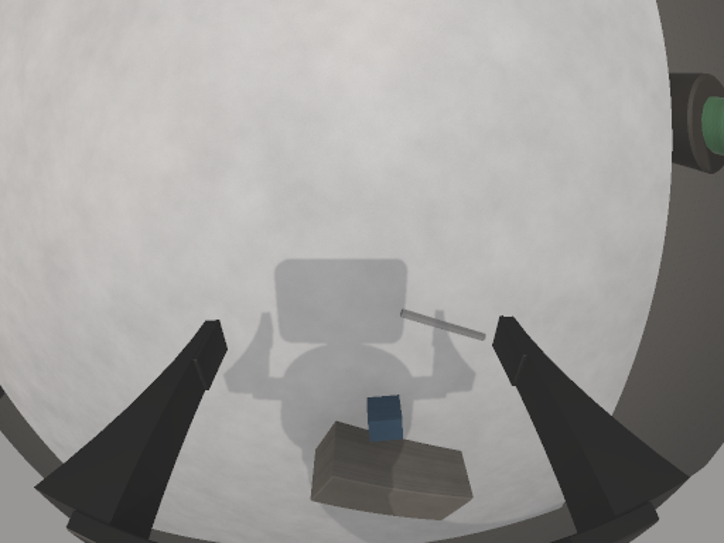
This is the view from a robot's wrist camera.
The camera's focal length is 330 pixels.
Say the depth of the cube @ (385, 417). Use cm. 25.2 cm
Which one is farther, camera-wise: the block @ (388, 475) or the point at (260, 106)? The block @ (388, 475)
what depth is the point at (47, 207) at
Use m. 0.196 m
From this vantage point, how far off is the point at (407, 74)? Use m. 0.172 m
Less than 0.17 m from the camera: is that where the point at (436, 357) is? Nope
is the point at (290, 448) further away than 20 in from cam Nope
